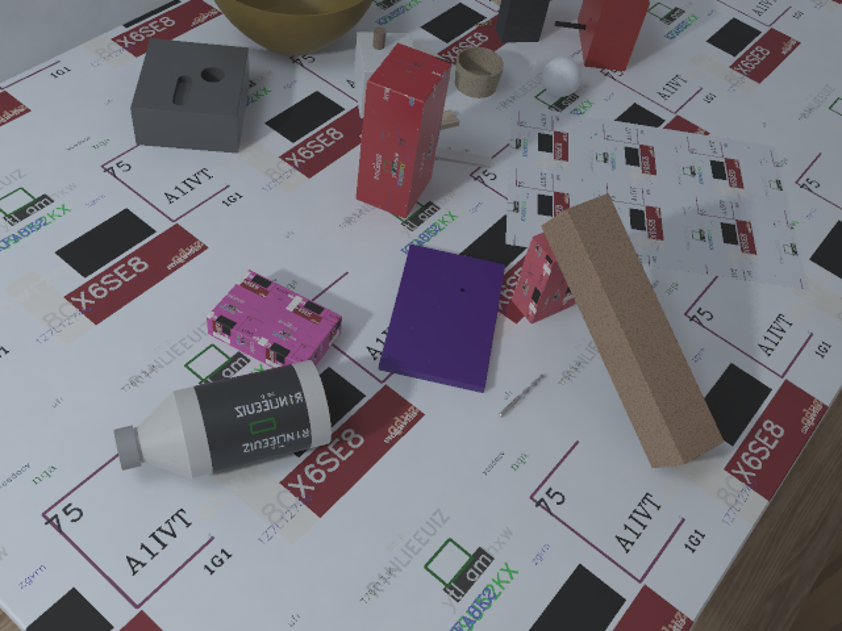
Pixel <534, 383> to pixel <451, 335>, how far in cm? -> approximately 8 cm
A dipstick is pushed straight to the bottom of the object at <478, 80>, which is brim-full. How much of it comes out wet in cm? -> approximately 3 cm
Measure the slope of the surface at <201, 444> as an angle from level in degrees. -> approximately 50°
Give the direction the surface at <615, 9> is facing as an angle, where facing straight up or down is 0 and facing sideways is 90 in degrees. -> approximately 90°
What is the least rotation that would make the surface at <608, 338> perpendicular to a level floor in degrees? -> approximately 0°
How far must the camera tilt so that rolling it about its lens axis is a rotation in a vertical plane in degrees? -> approximately 51°
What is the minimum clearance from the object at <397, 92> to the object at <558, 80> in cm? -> approximately 19 cm
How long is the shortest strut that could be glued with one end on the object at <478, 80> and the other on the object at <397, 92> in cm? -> approximately 14 cm
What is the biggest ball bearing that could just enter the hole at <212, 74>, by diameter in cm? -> approximately 2 cm
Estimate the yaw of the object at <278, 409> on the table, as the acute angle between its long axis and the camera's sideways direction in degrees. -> approximately 20°
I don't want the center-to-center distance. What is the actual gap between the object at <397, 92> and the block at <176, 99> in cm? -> approximately 13 cm
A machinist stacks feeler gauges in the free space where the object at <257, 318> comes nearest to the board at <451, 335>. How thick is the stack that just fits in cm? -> approximately 4 cm
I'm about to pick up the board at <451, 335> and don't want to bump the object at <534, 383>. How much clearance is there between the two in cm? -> approximately 2 cm
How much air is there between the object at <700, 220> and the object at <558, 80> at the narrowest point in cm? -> approximately 2 cm
